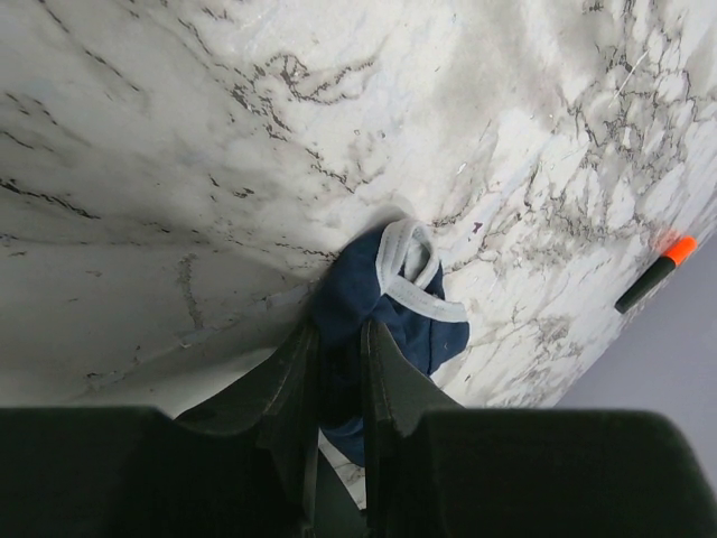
Quick one: lateral offset from the jaws to the navy cloth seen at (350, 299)?
right: 3mm
